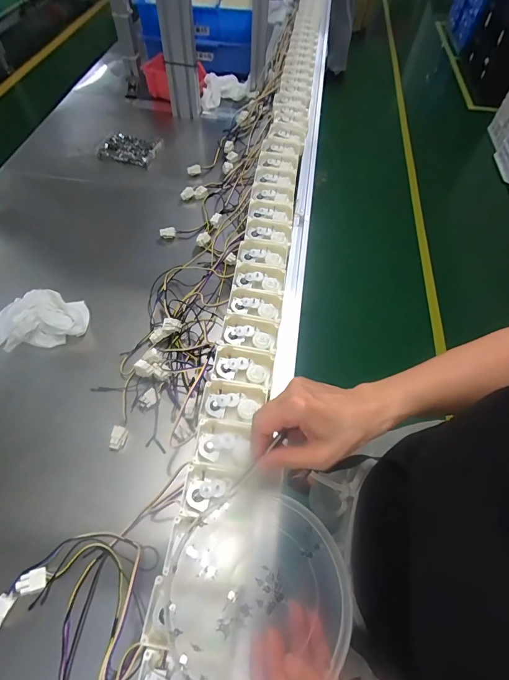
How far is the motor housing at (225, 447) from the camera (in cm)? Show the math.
Edges: (195, 446), (250, 446)
Actual size: about 6.2 cm
Apparent size = 250 - 195 = 55 px
Focal length: about 350 px
Depth = focal length * actual size / apparent size = 350 * 6.2 / 55 = 39.5 cm
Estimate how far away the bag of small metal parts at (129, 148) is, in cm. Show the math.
Edges: (102, 143), (155, 155)
Actual size: about 15.5 cm
Apparent size = sqrt((155 - 102)^2 + (155 - 143)^2) = 54 px
Depth = focal length * actual size / apparent size = 350 * 15.5 / 54 = 100.5 cm
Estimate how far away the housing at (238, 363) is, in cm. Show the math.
Edges: (214, 360), (272, 370)
Actual size: about 7.8 cm
Apparent size = sqrt((272 - 214)^2 + (370 - 360)^2) = 59 px
Depth = focal length * actual size / apparent size = 350 * 7.8 / 59 = 46.3 cm
